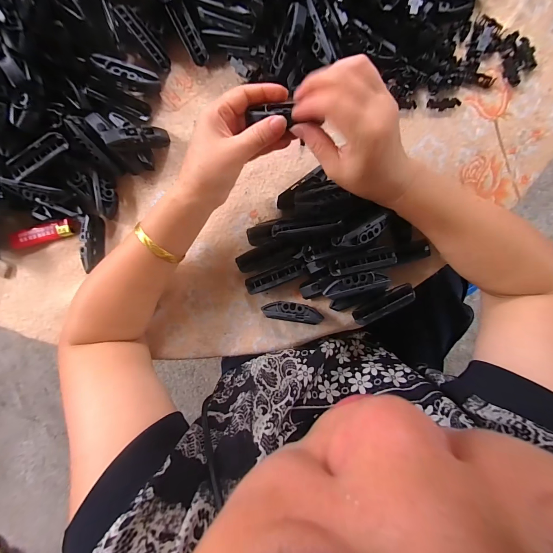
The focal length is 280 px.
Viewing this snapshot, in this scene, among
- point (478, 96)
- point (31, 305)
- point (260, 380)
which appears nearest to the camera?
point (260, 380)

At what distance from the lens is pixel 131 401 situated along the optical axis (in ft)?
0.826

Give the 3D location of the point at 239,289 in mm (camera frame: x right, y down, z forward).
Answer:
(-45, 16, 343)

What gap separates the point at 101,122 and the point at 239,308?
0.257 m

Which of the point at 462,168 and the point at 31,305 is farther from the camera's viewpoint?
the point at 31,305

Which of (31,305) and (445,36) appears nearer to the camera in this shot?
(445,36)

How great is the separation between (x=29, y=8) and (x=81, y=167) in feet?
0.477

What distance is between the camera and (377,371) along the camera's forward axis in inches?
12.57

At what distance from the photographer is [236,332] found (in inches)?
13.64

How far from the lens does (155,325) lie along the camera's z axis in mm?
347

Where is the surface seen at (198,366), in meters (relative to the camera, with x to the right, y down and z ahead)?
(-0.306, 0.352, 1.096)

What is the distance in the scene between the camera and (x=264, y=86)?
24.8 centimetres

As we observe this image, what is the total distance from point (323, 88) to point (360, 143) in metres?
0.050

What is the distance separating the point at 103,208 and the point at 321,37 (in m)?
0.303

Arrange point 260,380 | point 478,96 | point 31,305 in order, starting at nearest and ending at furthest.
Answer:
1. point 260,380
2. point 478,96
3. point 31,305

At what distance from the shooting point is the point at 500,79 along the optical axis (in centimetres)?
30.8

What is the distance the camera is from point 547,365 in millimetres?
249

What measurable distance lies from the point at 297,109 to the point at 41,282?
37.3 centimetres

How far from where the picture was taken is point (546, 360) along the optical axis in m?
0.252

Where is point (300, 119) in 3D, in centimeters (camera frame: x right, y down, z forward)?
(2.0, -13.2, 23.6)

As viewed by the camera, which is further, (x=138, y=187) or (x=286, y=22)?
(x=138, y=187)

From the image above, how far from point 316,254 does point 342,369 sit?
146 millimetres

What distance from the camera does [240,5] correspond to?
0.280m
